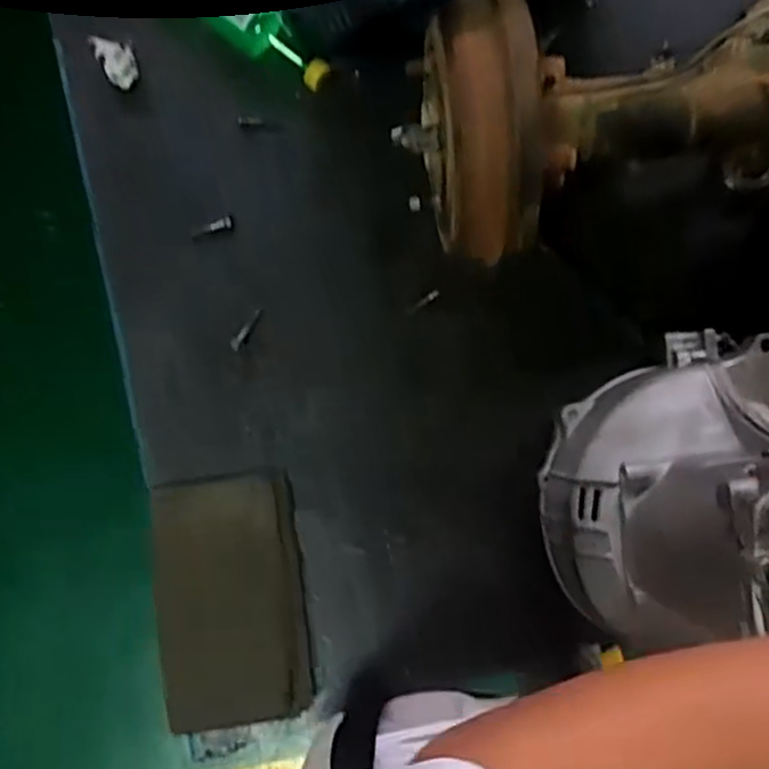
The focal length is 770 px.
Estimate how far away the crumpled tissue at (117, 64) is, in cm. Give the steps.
Edges: (96, 36), (125, 92)
Actual span ≈ 6.6 cm
Span in the image = √((125 - 96)² + (92 - 36)²) = 63 px
Depth = focal length · actual span / span in the image = 770 · 6.6 / 63 = 80.7 cm
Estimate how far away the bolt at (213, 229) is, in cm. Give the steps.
Edges: (192, 238), (234, 221)
Actual span ≈ 4.6 cm
Span in the image = √((234 - 192)² + (238 - 221)²) = 45 px
Depth = focal length · actual span / span in the image = 770 · 4.6 / 45 = 78.7 cm
